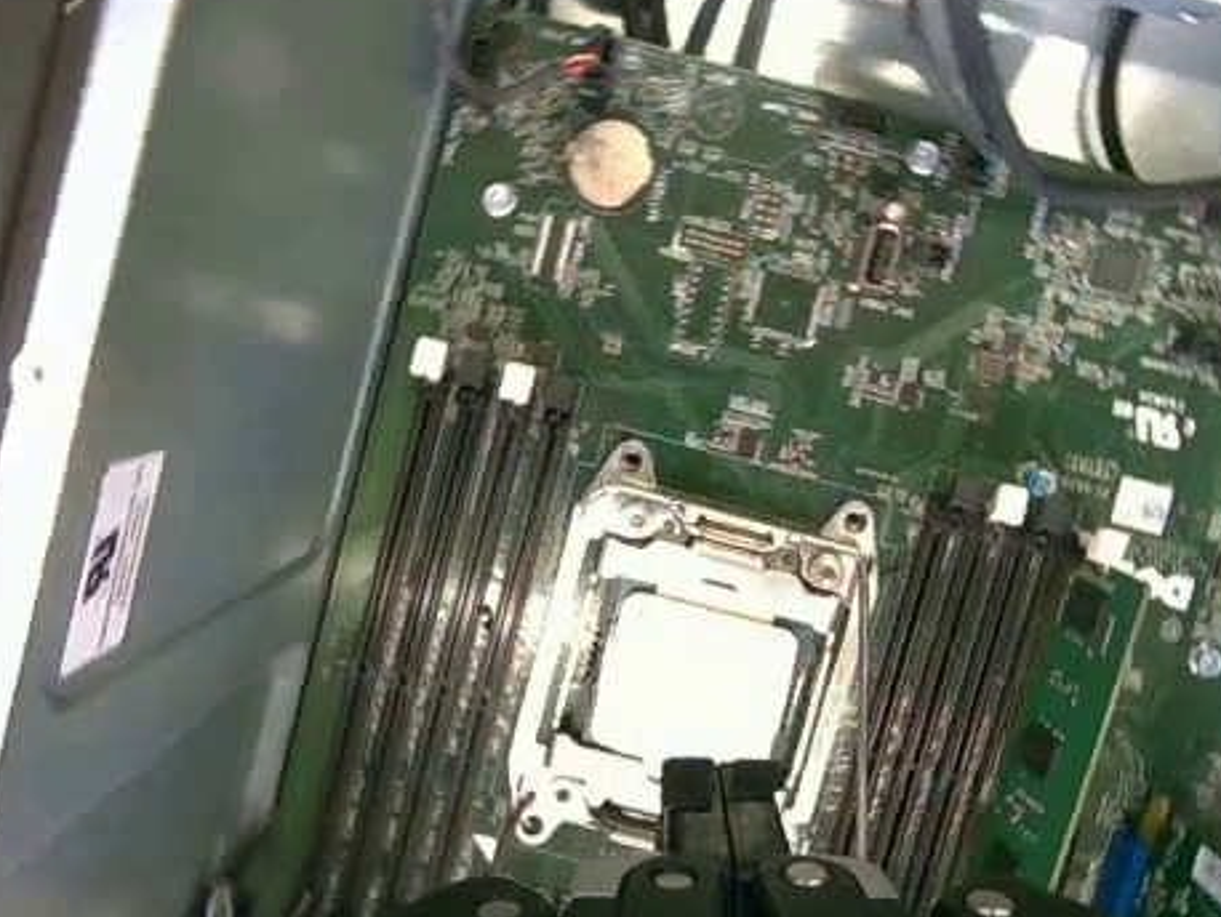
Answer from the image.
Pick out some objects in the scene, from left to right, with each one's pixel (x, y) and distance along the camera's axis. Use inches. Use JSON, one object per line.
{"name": "black RAM slot", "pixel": [403, 843], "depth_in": 10.2}
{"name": "black RAM slot", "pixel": [977, 601], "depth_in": 10.0}
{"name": "black cable", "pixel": [1121, 25], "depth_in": 10.0}

